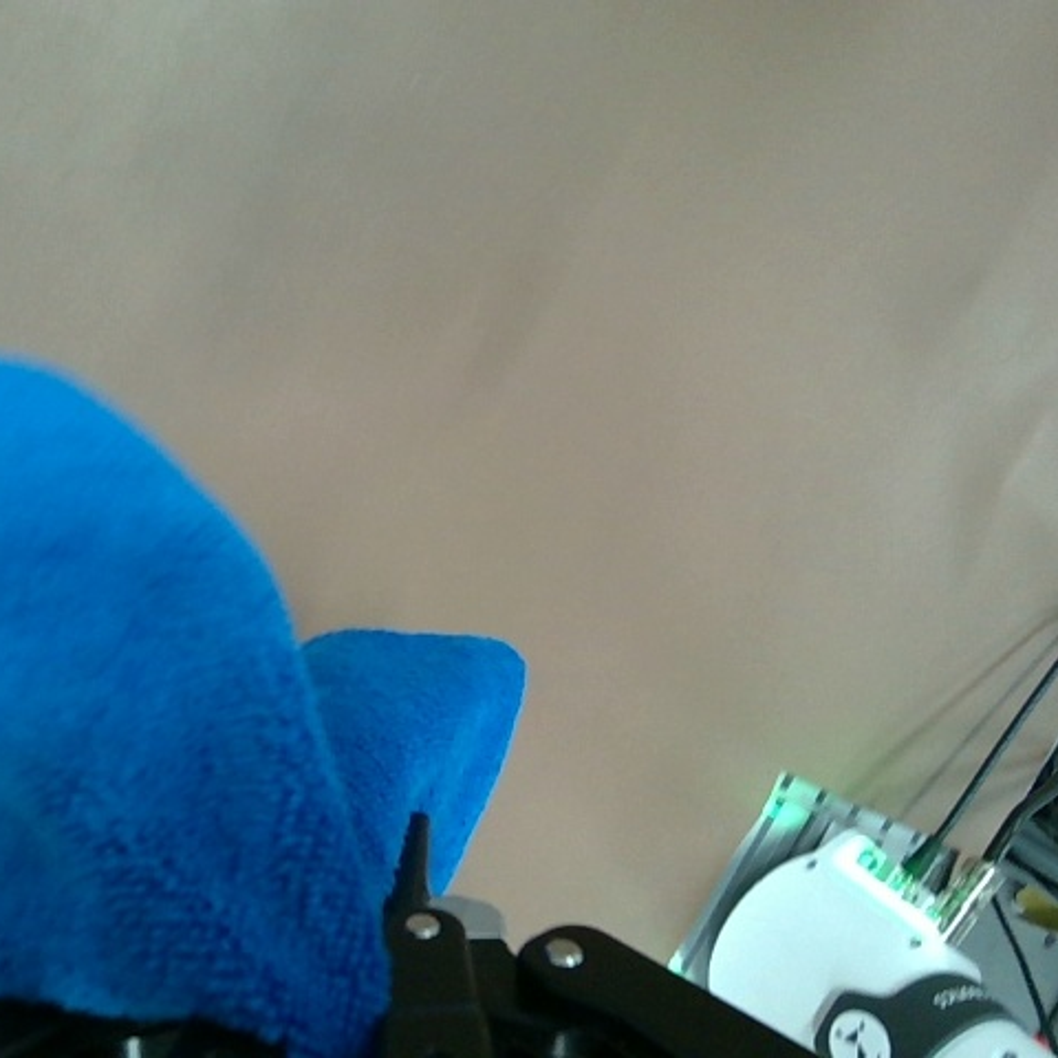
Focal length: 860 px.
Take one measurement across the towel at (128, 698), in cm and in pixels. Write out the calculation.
Physical span ≈ 8.6 cm
Endpoints: (118, 1015), (137, 429)
Span in the image = √((137 − 118)² + (1015 − 429)²) = 586 px
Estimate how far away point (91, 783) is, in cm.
10.7
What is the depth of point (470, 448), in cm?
44.1
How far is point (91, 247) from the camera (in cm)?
35.9
